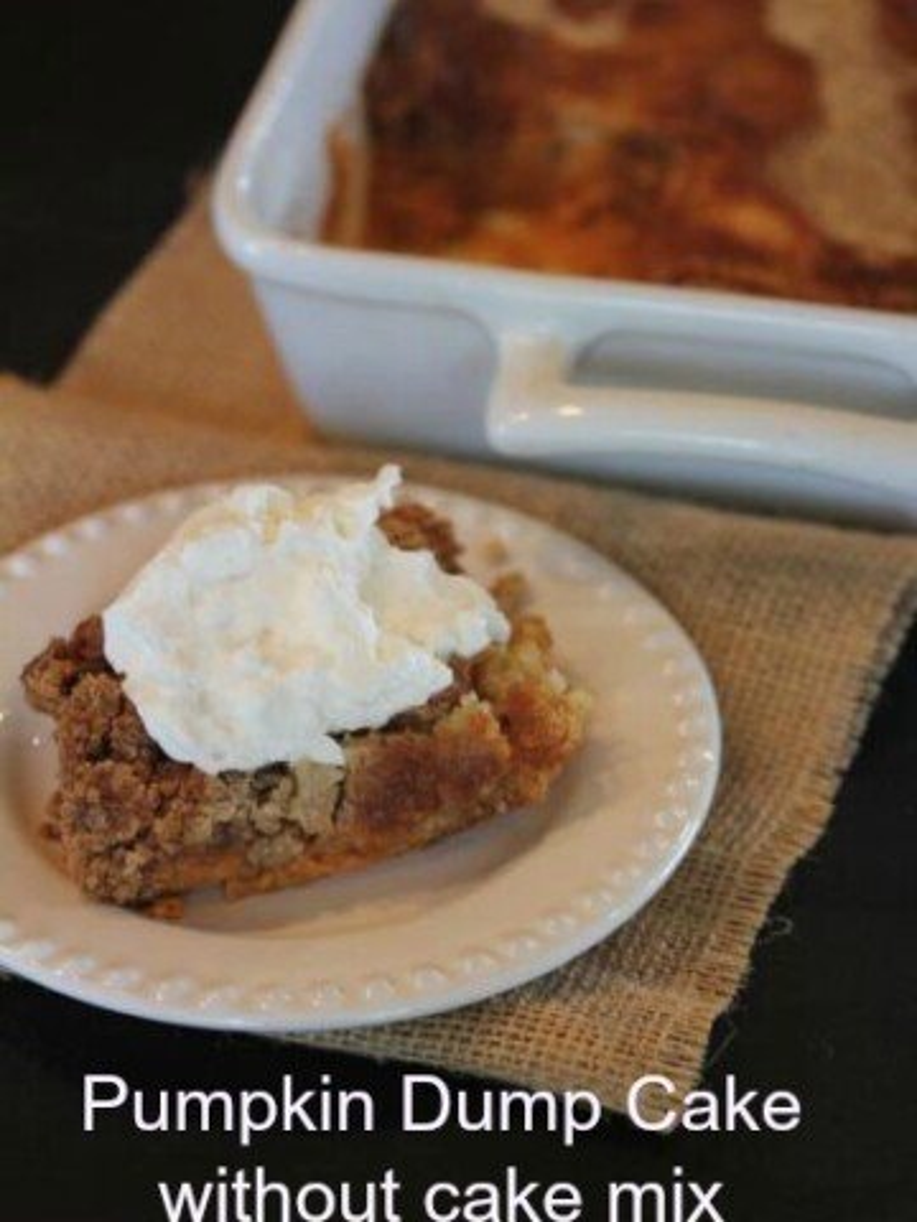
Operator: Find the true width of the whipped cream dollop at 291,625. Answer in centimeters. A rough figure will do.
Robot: Probably around 8 centimeters.
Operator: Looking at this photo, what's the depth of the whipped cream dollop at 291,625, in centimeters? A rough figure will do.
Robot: The camera is 62 centimeters from the whipped cream dollop at 291,625.
